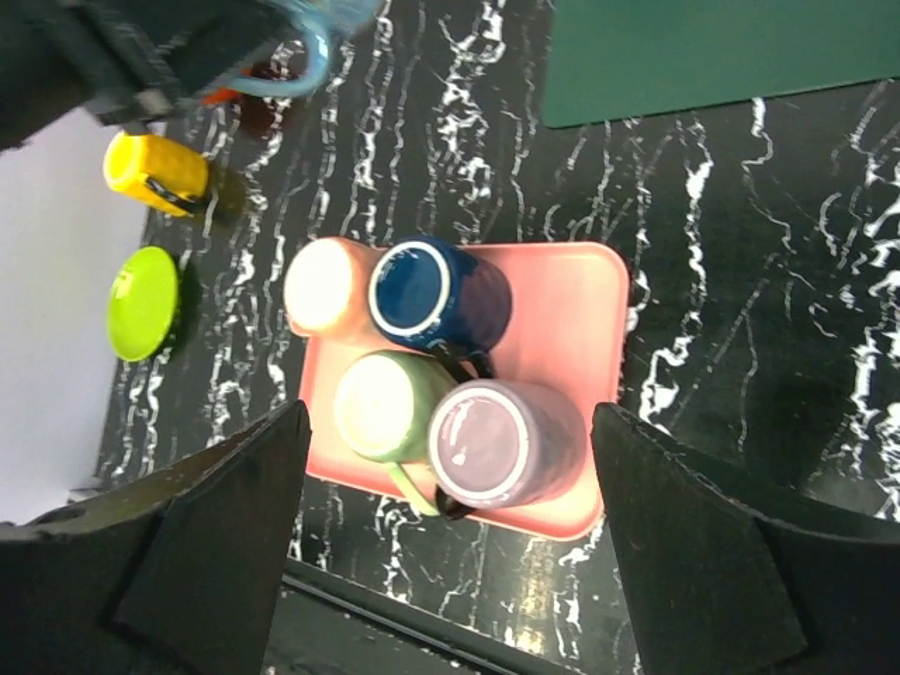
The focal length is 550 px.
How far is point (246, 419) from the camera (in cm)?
59.4
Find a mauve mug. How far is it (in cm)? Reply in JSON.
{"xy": [508, 442], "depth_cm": 34.1}
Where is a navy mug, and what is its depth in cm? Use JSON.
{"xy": [439, 301], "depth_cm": 38.4}
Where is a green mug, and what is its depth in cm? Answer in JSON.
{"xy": [388, 394], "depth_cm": 39.0}
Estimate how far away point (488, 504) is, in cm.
34.1
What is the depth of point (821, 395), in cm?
33.5
